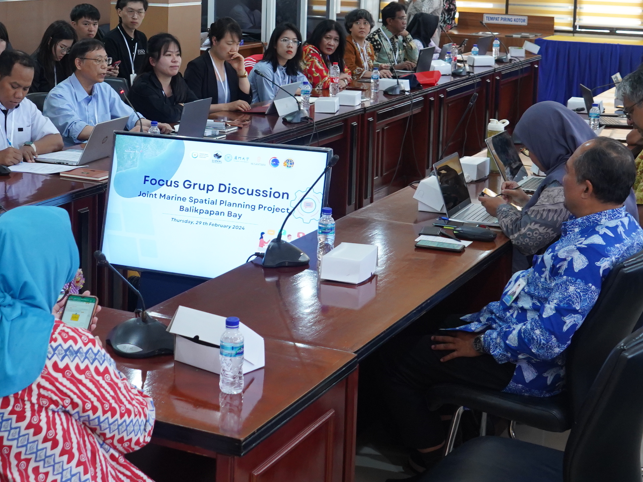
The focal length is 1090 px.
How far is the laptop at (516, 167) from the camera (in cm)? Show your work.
Edges: (490, 138), (535, 192)
Physical span across the view ≈ 27.5 cm
Apparent span = √((535 - 490)² + (192 - 138)²) = 70 px
Depth = focal length · physical span / apparent span = 1090 · 27.5 / 70 = 428.2 cm
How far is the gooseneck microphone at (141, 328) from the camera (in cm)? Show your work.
Edges: (95, 252), (171, 354)
Physical span across the view ≈ 29.8 cm
Apparent span = √((171 - 95)² + (354 - 252)²) = 127 px
Depth = focal length · physical span / apparent span = 1090 · 29.8 / 127 = 255.8 cm
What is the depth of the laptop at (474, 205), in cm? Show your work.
Edges: (481, 152), (481, 226)
Physical span across the view ≈ 27.7 cm
Apparent span = 226 - 152 = 74 px
Depth = focal length · physical span / apparent span = 1090 · 27.7 / 74 = 408.0 cm
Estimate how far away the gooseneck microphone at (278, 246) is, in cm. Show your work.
Edges: (333, 157), (267, 268)
Physical span across the view ≈ 39.2 cm
Apparent span = √((333 - 267)² + (268 - 157)²) = 129 px
Depth = focal length · physical span / apparent span = 1090 · 39.2 / 129 = 331.2 cm
